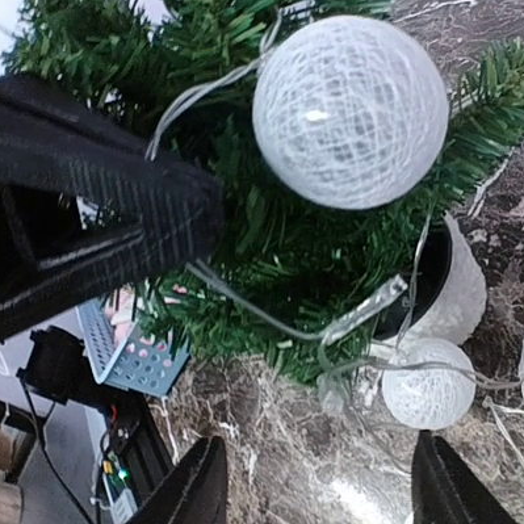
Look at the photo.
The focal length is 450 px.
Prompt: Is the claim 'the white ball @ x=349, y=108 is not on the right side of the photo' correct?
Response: no

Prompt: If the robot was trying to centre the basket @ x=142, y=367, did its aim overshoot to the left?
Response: no

